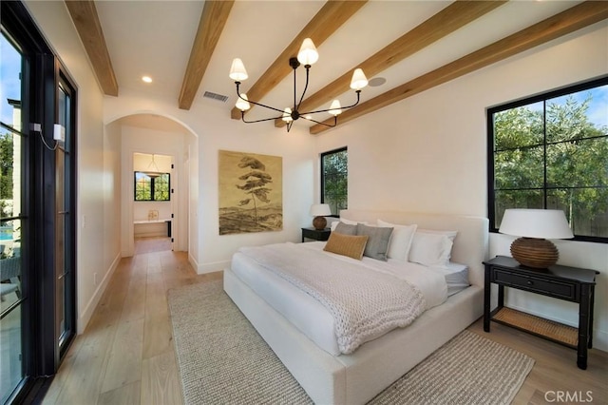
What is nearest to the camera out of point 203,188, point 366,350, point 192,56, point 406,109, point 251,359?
point 366,350

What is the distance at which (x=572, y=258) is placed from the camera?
2.15 m

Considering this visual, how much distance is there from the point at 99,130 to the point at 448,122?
4493mm

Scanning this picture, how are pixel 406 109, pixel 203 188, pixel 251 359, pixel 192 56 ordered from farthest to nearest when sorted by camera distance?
pixel 203 188 → pixel 406 109 → pixel 192 56 → pixel 251 359

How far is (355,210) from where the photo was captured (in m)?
4.12

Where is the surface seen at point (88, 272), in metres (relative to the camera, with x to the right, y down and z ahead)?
(-2.32, 0.75, 2.54)

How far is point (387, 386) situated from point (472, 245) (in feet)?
6.04

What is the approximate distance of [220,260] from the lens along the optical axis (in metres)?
4.22

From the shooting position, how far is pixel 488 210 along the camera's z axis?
269cm

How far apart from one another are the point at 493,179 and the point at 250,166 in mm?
3649

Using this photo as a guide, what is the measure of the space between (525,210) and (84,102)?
4.30 metres

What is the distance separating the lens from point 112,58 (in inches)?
106

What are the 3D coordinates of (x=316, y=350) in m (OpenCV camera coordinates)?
(0.08, 0.94, 1.49)

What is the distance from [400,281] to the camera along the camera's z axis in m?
1.93

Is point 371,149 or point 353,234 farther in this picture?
point 371,149

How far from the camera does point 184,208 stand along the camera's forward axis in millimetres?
5898

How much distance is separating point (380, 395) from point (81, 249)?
9.38 feet

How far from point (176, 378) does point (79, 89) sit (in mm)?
2688

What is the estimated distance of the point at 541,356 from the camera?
6.25 feet

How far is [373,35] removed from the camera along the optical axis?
227 cm

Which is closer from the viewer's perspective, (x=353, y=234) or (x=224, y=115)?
(x=353, y=234)

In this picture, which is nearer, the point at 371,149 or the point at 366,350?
the point at 366,350

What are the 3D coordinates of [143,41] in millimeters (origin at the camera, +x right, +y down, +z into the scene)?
(-1627, -1637, 2393)
